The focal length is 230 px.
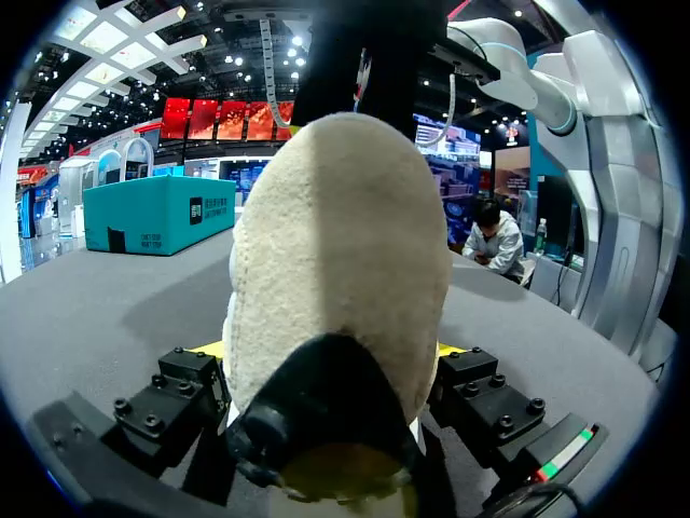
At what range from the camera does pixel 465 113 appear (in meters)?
3.663

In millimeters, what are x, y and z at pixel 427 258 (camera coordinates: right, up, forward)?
(23, 0, 57)

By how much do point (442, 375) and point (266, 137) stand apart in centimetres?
517.1

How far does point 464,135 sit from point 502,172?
73.59 inches

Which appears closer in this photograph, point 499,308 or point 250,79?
point 499,308

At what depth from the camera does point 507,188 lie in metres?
3.299

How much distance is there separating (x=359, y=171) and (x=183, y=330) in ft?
0.584

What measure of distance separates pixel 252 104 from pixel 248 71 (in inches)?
32.33

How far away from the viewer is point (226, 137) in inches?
158.30

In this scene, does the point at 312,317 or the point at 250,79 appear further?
the point at 250,79

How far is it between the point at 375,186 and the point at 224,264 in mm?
311

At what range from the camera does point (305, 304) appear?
0.174ft

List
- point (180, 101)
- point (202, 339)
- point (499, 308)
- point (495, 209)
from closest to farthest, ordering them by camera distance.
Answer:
point (202, 339) → point (499, 308) → point (495, 209) → point (180, 101)

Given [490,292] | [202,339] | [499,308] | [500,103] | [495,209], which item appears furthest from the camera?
[500,103]

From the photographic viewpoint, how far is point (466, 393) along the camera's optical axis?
0.173 ft

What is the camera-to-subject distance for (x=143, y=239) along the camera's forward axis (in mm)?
299

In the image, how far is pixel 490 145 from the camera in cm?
356.7

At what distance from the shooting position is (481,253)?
1.428 m

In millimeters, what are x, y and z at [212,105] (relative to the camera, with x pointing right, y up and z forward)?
(-2816, 3447, 3692)

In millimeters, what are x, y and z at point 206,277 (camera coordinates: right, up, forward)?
(-167, -24, 255)

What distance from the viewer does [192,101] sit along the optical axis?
350.0cm

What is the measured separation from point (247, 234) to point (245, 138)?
17.083ft
